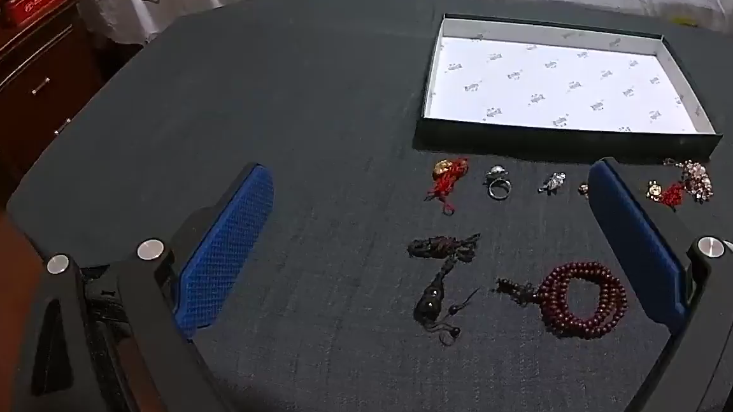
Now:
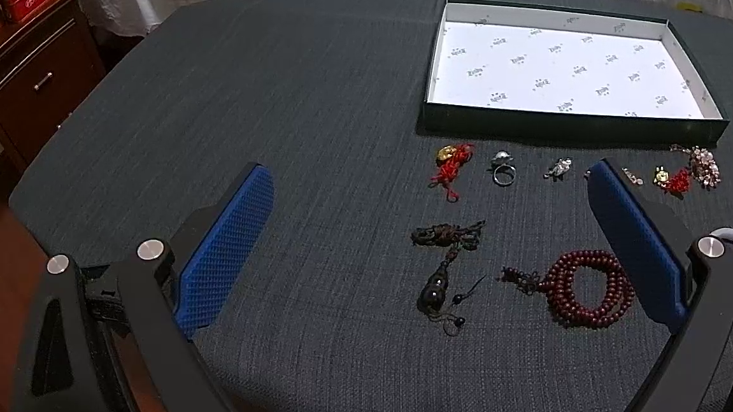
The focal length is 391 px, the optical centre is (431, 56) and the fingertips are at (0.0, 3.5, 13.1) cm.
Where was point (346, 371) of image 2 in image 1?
[343, 379]
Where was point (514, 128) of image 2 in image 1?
[509, 143]
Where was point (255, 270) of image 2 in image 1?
[252, 280]
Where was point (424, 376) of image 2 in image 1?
[419, 385]
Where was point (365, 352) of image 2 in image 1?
[362, 361]
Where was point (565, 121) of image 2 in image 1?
[559, 136]
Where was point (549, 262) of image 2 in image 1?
[542, 274]
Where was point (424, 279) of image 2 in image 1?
[420, 290]
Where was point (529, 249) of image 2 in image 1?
[523, 261]
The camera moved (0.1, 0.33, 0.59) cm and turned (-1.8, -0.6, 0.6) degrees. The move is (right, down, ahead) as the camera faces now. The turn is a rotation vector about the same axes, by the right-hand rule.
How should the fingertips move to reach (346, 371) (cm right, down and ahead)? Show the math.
Same point in image 1: (343, 379)
Lens distortion: too large to triangulate
Depth ~ 18.4 cm
Right of the camera ~ -5.4 cm
Down from the camera ~ 20.0 cm
From the fingertips = (right, down, depth) - fingertips = (-5.4, 20.0, 18.4) - (0.0, 3.5, 13.1) = (-5.4, 16.5, 5.3) cm
Between the fingers? no
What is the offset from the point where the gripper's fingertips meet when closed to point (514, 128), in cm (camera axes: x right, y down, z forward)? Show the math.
Same point in image 1: (509, 143)
Lens distortion: small
Without the rotation = (509, 143) rotated by (1.8, 0.6, -0.6) degrees = (514, 130)
Parallax in y = 130 - 128 = 2 px, too small to triangulate
Depth ~ 35.2 cm
Right of the camera ~ 7.7 cm
Down from the camera ~ 6.7 cm
From the fingertips = (right, down, depth) - fingertips = (7.7, 6.7, 35.2) - (0.0, 3.5, 13.1) = (7.7, 3.2, 22.1) cm
Between the fingers? no
